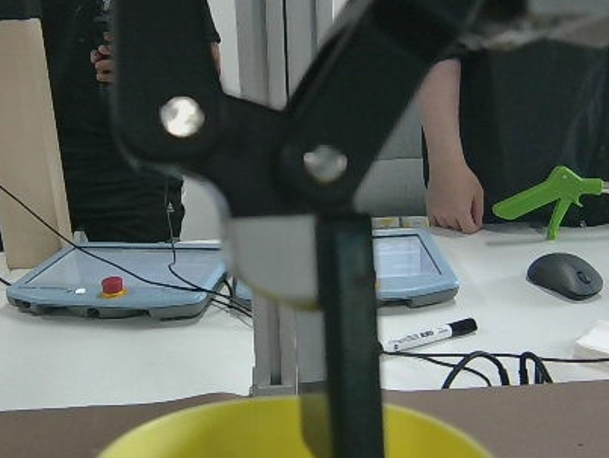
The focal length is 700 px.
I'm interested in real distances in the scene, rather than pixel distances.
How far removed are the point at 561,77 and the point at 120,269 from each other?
759 millimetres

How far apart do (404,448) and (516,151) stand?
111.9cm

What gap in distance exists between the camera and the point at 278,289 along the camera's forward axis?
114 mm

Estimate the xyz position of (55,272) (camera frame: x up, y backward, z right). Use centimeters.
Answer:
(-6.6, -102.6, -37.4)

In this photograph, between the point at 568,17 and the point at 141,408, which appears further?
the point at 141,408

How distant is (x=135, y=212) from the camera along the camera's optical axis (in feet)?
4.77

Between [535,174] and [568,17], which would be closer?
[568,17]

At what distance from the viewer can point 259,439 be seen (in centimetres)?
14.1

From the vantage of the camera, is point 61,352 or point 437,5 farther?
point 61,352

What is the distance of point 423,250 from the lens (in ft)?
3.47

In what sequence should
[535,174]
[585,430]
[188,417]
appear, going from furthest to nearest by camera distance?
[535,174], [585,430], [188,417]

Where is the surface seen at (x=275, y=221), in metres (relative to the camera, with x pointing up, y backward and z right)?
(0.001, -0.111, -0.005)

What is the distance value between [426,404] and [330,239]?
1.519 feet

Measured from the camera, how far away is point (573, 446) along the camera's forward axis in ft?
1.62

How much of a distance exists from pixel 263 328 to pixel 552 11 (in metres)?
0.42

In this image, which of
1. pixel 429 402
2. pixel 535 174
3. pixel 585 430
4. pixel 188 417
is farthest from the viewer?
pixel 535 174

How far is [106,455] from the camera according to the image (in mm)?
121

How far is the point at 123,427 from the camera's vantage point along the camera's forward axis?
518mm

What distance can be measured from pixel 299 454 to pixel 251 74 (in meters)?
0.35

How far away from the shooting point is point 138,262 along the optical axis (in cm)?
106.1

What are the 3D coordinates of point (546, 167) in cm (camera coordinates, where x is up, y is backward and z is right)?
(10.1, -119.5, 39.3)

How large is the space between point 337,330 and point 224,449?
0.04 metres

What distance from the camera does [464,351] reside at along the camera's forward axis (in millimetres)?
829
